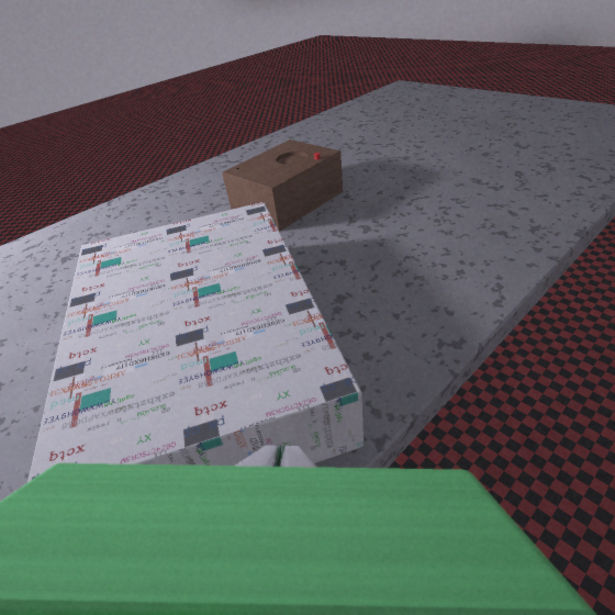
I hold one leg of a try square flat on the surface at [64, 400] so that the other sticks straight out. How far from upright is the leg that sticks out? 0 deg
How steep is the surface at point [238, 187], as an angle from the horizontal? 90 deg
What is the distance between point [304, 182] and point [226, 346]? 28.0 cm
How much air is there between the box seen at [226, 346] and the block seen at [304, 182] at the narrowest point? 3.7 cm
